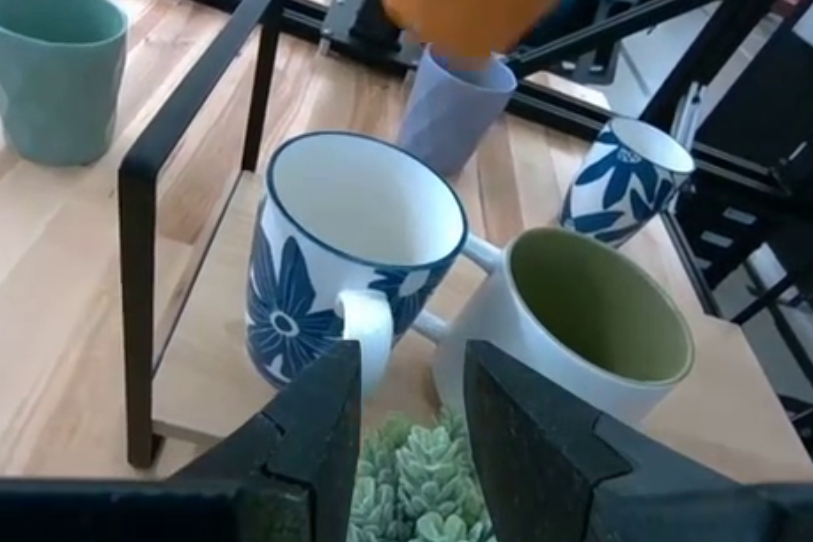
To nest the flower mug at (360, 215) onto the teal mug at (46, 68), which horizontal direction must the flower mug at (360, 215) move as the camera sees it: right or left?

Left.

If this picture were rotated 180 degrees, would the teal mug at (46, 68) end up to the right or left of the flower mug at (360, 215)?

Right.

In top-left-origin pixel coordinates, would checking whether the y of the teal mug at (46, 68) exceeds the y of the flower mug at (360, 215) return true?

No.

